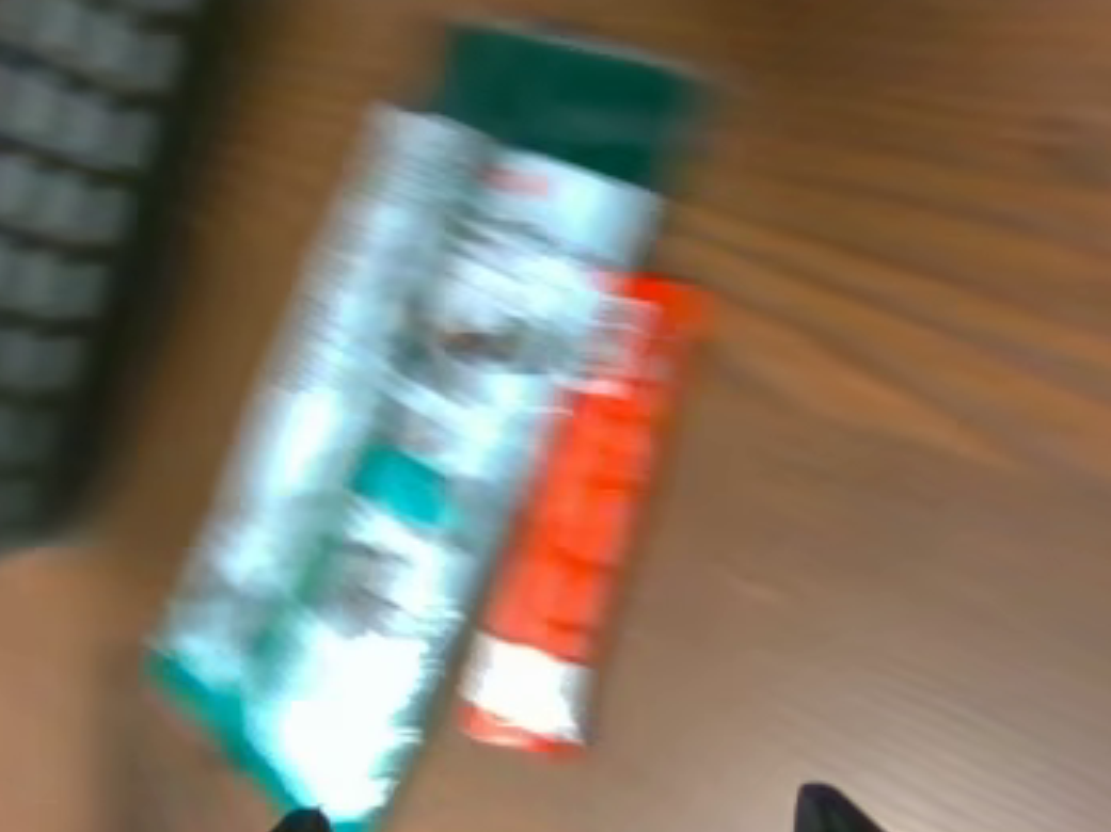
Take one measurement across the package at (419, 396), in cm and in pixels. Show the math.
Real size: about 29.6 cm
Edges: (250, 768), (579, 45)
Apparent size = sqrt((579 - 250)^2 + (768 - 45)^2) = 794 px
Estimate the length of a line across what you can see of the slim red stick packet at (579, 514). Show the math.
Real size: about 15.5 cm
Edges: (513, 745), (647, 278)
Apparent size = sqrt((647 - 513)^2 + (745 - 278)^2) = 486 px
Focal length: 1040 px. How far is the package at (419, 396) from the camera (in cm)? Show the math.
Depth = focal length * real size / apparent size = 1040 * 29.6 / 794 = 38.8 cm
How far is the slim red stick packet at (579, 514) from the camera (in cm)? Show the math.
Depth = focal length * real size / apparent size = 1040 * 15.5 / 486 = 33.2 cm
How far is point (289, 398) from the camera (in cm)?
42.7
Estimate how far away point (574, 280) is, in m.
0.339
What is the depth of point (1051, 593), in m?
0.244
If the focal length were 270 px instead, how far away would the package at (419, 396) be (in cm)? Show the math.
Depth = focal length * real size / apparent size = 270 * 29.6 / 794 = 10.1 cm
